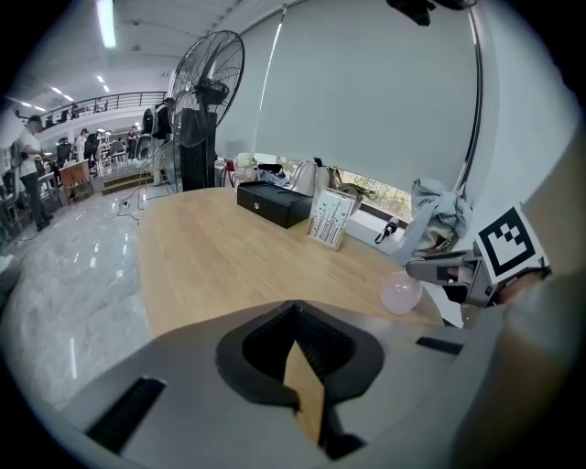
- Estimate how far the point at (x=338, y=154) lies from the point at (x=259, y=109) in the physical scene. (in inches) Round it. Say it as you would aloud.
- Thirty-nine inches
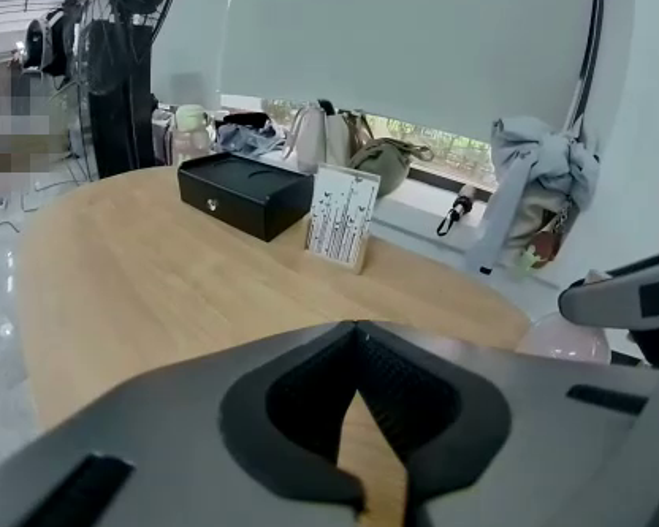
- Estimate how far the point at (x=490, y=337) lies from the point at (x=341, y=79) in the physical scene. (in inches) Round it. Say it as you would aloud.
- Forty-one inches
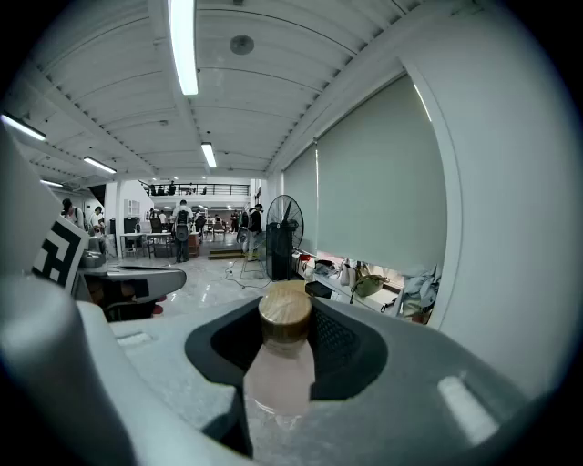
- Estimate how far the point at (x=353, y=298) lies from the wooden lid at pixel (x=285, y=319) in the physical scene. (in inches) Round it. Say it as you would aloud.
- Sixty-one inches
